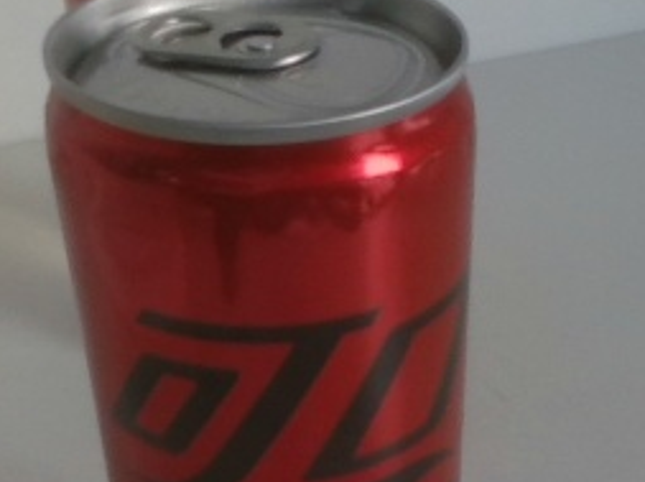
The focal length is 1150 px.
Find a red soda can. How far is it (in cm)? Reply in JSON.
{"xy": [261, 105], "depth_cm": 13.1}
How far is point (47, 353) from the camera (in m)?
0.342
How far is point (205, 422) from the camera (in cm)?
14.8
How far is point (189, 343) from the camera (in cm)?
14.1
